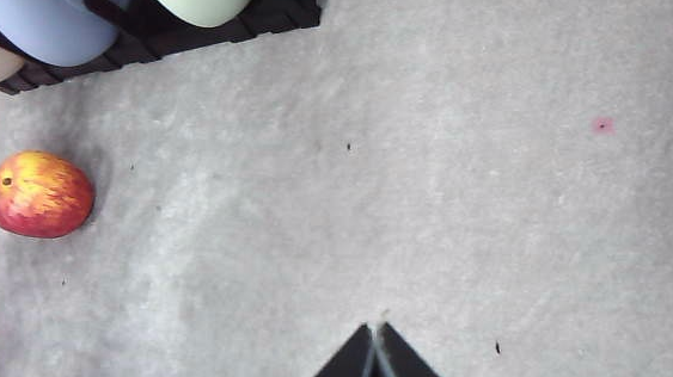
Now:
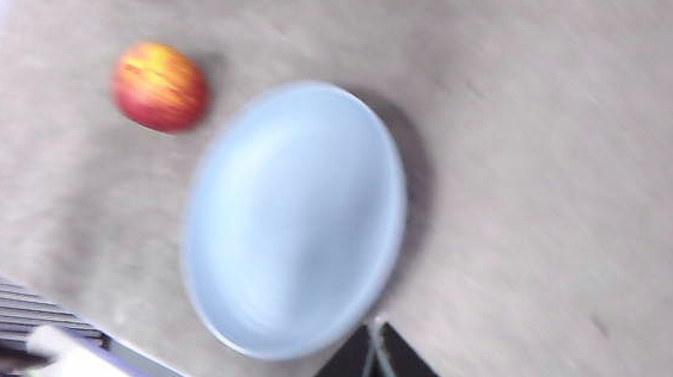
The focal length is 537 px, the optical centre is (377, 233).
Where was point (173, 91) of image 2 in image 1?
[55, 196]
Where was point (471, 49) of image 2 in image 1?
[339, 108]
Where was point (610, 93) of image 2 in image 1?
[467, 130]
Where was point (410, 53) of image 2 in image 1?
[285, 120]
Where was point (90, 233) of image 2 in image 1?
out of view
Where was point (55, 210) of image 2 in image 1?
out of view
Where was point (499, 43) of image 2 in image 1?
[363, 99]
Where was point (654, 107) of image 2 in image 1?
[507, 137]
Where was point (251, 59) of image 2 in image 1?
[133, 148]
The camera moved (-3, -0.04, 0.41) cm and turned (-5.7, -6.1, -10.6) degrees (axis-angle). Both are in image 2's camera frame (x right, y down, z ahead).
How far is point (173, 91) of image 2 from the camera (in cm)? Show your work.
Match in image 1: (55, 196)
Lens distortion: small
Without the rotation = (55, 196) rotated by (5.7, 6.1, 10.6) degrees = (140, 94)
Disparity in x = 140 - 173 = -33 px
Pixels from centre = 140 - 377 = -237 px
Depth = (focal length × move right - pixels from centre × move ahead) / disparity = (537 × (-3) - (-237) × 0.41) / (-33) = (-1611 - (-97.17)) / (-33) = -1513.83 / (-33) = 45.9 cm
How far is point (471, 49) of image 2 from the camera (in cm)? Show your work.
Match in image 1: (339, 108)
Lens distortion: small
Without the rotation = (339, 108) rotated by (5.7, 6.1, 10.6) degrees = (425, 51)
Disparity in x = 425 - 471 = -46 px
Pixels from centre = 425 - 377 = 48 px
Depth = (focal length × move right - pixels from centre × move ahead) / disparity = (537 × (-3) - 48 × 0.41) / (-46) = (-1611 - 19.68) / (-46) = -1630.68 / (-46) = 35.4 cm
